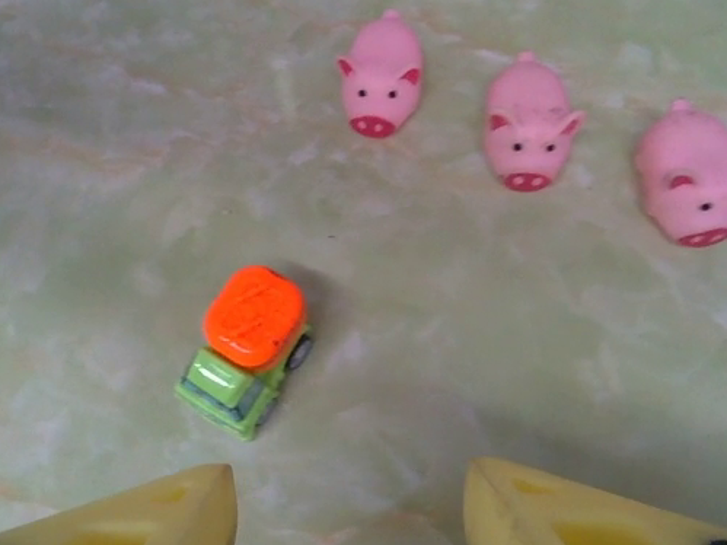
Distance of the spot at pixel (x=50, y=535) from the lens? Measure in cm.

6.5 centimeters

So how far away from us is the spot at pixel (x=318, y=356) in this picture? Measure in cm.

19.6 centimeters

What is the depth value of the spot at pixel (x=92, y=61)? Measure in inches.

10.2 inches

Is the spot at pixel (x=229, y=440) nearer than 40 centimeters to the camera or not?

Yep

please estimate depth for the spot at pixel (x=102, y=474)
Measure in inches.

7.2 inches

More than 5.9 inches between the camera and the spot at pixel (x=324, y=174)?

Yep

